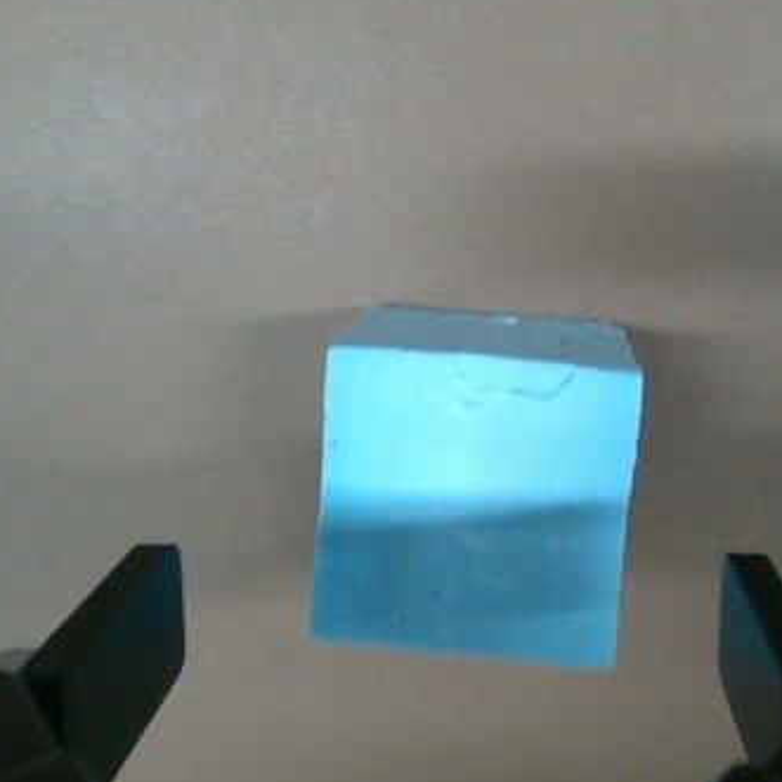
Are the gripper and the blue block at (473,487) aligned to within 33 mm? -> Yes.
